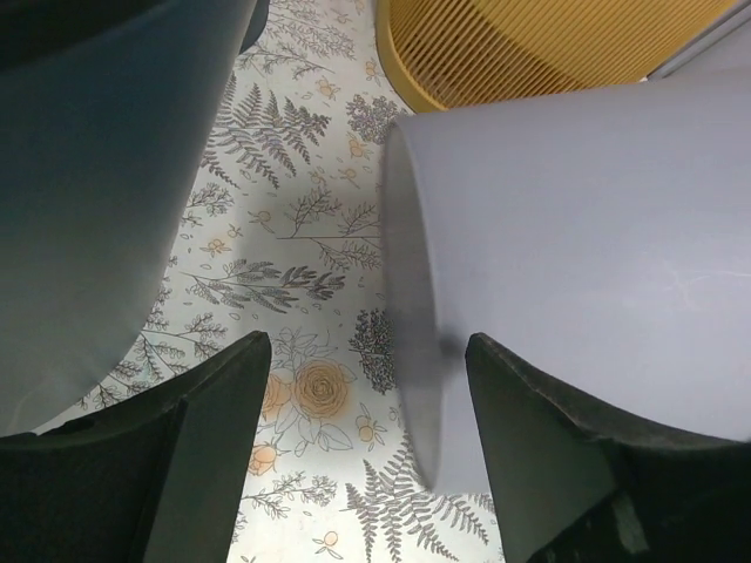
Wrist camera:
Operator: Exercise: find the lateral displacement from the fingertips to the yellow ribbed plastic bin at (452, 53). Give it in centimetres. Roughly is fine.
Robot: 7 centimetres right
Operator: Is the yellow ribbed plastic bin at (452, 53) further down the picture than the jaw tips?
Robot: no
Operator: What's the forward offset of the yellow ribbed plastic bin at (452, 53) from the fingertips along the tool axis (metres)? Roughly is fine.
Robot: 0.32 metres
